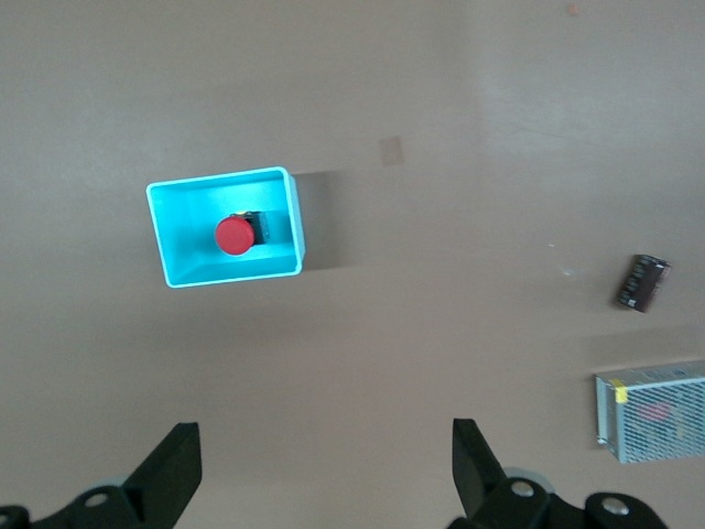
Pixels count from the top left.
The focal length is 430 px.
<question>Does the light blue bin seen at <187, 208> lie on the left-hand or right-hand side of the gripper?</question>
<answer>Hmm, left.</answer>
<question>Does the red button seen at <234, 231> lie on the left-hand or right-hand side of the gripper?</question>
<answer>Hmm, left.</answer>
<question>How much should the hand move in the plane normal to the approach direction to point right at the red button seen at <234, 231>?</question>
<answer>Go 0.110 m to the left and 0.076 m up.</answer>
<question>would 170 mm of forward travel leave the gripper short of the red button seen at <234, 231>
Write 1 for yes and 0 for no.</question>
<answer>1</answer>
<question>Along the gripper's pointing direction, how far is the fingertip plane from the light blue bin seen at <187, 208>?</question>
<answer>Approximately 0.336 m.</answer>
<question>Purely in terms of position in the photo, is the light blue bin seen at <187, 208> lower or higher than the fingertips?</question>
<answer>The light blue bin seen at <187, 208> is higher in the photo.</answer>
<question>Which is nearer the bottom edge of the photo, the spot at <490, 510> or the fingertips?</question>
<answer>The spot at <490, 510> is nearer the bottom of the photo than the fingertips.</answer>
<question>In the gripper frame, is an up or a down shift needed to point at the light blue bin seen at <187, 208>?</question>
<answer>It's up.</answer>
